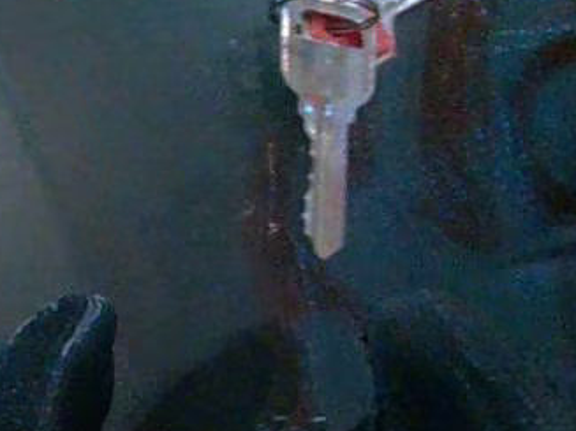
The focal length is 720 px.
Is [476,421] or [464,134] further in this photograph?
[464,134]

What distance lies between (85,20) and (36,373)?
0.290 feet

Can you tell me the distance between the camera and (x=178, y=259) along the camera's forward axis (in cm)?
13.1

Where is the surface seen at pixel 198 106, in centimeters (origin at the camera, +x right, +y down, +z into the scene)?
(-1.8, -2.1, 14.0)

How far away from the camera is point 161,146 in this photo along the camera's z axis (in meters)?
0.136

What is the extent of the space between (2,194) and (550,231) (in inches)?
4.41

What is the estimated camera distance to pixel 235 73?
0.144m

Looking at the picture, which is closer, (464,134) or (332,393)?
(332,393)

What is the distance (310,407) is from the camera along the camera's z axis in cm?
13.1

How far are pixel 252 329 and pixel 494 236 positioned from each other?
0.058 metres

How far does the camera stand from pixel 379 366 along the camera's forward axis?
0.310 feet

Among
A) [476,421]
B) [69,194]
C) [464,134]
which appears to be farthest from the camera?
[464,134]

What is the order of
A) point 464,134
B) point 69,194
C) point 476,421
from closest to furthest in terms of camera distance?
point 476,421 → point 69,194 → point 464,134

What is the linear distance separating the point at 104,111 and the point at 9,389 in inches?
2.97

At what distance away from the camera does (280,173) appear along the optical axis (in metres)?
0.138

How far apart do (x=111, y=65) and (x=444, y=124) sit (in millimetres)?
72

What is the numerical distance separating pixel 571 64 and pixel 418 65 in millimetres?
32

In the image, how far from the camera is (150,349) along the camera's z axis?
0.407ft

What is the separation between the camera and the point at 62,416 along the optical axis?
68 mm

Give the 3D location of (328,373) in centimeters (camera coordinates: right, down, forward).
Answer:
(0.7, 3.0, 13.5)

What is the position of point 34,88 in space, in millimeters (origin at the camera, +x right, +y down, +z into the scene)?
(-48, -24, 131)

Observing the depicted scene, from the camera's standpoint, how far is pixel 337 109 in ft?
0.412

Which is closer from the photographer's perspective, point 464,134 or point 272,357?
point 272,357
